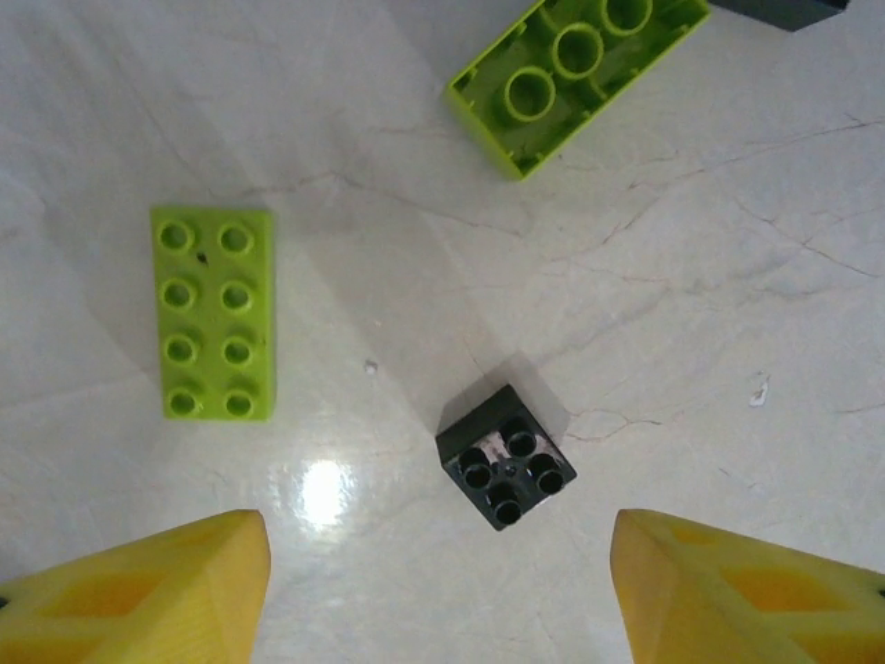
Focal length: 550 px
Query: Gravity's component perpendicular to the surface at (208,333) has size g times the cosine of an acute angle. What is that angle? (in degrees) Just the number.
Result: 4
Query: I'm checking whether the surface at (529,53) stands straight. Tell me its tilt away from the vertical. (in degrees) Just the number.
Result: 82
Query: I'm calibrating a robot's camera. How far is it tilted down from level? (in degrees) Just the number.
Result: 75
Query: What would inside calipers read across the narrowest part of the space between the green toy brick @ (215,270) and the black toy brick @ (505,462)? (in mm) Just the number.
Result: 52
